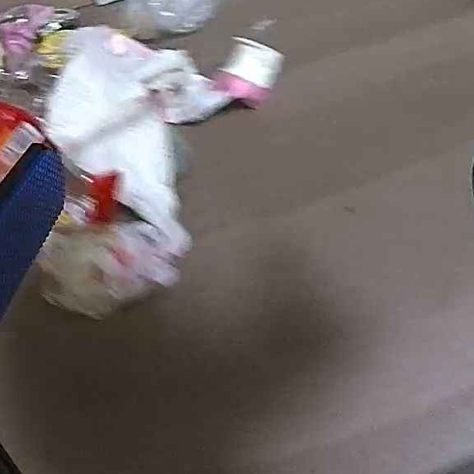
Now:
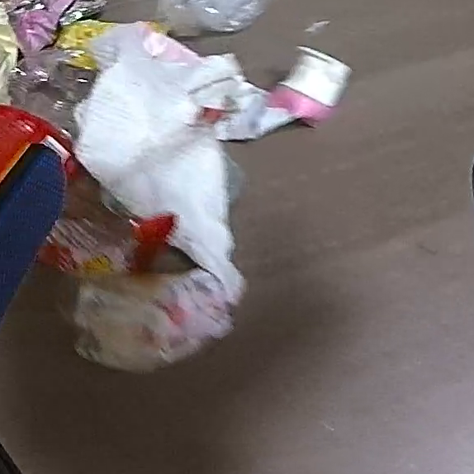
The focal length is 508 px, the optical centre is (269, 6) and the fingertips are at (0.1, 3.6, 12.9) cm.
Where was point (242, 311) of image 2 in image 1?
[187, 263]
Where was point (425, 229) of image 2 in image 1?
[350, 192]
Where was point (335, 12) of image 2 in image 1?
[282, 12]
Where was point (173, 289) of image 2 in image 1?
[121, 236]
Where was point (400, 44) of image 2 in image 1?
[337, 34]
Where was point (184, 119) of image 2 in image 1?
[136, 101]
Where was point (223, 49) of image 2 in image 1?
[177, 46]
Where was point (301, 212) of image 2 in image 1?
[240, 179]
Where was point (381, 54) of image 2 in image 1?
[319, 44]
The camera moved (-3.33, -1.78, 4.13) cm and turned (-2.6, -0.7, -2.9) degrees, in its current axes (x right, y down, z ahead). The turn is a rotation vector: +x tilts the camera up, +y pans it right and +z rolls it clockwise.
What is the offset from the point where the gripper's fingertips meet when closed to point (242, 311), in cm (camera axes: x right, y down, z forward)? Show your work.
In image 1: (187, 263)
Lens distortion: too large to triangulate
Depth ≈ 19.7 cm
Right of the camera ≈ -1.2 cm
Down from the camera ≈ 13.6 cm
Offset = (right, down, depth) − fingertips = (-1.2, 13.6, 19.7) − (0.1, 3.6, 12.9) = (-1.3, 10.0, 6.8) cm
Would closing now pinch that exact spot? no
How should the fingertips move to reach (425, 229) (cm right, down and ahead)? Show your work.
In image 1: (350, 192)
Lens distortion: too large to triangulate
Depth ≈ 22.1 cm
Right of the camera ≈ 7.6 cm
Down from the camera ≈ 10.9 cm
Offset = (right, down, depth) − fingertips = (7.6, 10.9, 22.1) − (0.1, 3.6, 12.9) = (7.5, 7.3, 9.2) cm
Would closing now pinch that exact spot? no
